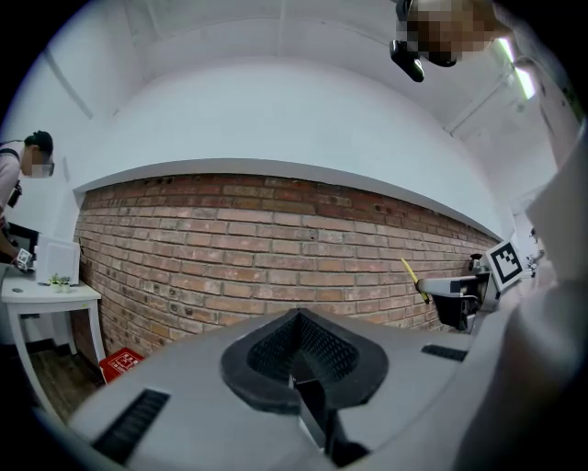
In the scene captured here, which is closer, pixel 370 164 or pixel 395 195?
pixel 370 164

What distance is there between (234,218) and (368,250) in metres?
0.598

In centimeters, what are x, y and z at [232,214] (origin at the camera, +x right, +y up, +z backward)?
(-26.2, 9.2, -54.3)

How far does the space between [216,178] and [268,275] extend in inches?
19.76

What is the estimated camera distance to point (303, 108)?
0.558m

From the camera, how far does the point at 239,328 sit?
78mm

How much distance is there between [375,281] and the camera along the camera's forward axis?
552mm

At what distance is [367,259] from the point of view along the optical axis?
571 millimetres

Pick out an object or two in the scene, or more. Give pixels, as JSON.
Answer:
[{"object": "knife", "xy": [413, 279]}]

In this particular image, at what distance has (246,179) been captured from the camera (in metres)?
0.585

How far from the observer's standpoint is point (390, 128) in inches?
24.55

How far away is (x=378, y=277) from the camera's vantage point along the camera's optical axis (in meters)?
0.558

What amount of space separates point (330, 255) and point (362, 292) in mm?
215

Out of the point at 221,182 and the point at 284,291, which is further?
the point at 221,182

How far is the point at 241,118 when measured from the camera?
0.499 m

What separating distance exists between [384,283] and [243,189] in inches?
30.17

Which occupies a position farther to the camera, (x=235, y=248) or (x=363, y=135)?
(x=363, y=135)

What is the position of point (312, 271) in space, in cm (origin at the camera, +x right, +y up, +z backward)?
(6.6, -13.7, -53.2)
